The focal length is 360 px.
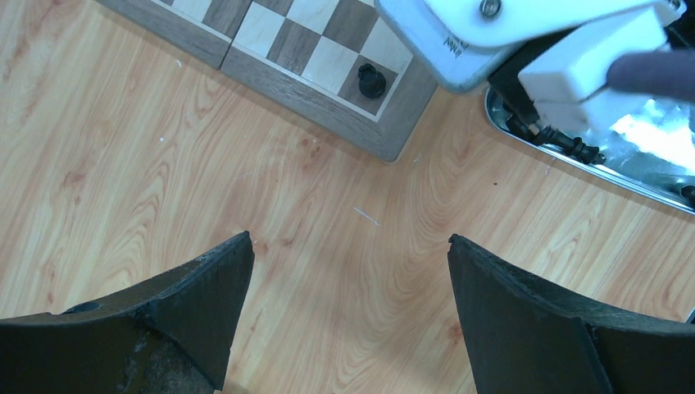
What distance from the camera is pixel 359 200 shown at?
0.863 ft

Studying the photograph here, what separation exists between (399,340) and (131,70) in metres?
0.31

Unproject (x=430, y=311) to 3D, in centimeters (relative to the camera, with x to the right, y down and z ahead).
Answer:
(5.5, 8.0, 25.5)

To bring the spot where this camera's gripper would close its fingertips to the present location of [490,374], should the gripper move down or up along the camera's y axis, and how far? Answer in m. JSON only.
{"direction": "down", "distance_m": 0.035}

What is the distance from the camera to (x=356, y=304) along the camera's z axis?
0.872 ft

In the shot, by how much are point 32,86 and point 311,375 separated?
0.36 meters

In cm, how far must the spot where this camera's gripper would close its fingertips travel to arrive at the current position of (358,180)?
11.8

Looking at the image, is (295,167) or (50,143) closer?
(295,167)

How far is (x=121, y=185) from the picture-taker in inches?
12.04

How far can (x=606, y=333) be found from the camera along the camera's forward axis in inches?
2.29

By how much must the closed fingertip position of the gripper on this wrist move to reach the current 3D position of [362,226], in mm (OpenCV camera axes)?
(8, 2, 114)

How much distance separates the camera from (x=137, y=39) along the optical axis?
11.75 inches

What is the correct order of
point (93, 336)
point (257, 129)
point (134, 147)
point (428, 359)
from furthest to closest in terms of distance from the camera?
point (134, 147) → point (257, 129) → point (428, 359) → point (93, 336)

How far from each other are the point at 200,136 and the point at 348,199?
0.13 metres

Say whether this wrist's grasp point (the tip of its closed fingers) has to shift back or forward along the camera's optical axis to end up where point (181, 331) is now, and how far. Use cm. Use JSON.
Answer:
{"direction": "back", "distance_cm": 6.3}

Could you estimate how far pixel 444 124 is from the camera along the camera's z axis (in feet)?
0.82

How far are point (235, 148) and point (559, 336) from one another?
26.1 centimetres

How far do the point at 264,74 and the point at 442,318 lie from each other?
214 mm

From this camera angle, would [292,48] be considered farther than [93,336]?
Yes

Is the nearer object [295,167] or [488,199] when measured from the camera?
[488,199]

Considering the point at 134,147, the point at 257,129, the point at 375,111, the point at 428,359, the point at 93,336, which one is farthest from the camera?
the point at 134,147

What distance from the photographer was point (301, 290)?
0.901 ft

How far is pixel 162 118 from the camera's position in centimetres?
29.6

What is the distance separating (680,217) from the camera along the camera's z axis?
221 mm

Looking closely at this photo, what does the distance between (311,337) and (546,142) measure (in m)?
0.22

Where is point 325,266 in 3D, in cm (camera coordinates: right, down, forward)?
(-2.1, 5.0, 27.0)

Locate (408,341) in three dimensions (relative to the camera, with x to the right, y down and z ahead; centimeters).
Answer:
(4.0, 10.3, 25.9)
